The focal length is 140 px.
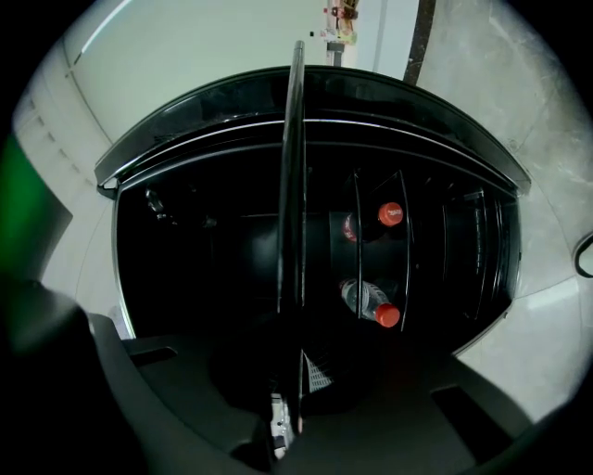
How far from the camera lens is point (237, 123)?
122 millimetres

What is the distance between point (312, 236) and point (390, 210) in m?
0.28

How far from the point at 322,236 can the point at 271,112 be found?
0.35 m

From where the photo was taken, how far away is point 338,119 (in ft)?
0.38

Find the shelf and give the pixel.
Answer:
(295, 186)

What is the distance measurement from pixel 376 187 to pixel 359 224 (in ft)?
0.36

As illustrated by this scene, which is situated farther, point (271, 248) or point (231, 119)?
point (271, 248)

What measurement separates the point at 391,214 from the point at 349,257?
0.842 feet

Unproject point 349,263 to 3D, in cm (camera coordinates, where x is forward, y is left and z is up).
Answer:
(39.9, -15.2, -7.1)

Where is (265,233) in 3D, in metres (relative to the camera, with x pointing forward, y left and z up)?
(0.455, 0.109, 0.019)

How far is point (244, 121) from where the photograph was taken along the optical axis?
0.12 m

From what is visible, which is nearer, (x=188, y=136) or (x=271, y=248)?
(x=188, y=136)

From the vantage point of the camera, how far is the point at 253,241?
0.46 meters

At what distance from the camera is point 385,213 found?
6.39 inches

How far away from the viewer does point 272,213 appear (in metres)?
0.45

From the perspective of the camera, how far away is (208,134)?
0.13 m

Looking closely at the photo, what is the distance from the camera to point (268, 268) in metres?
0.46
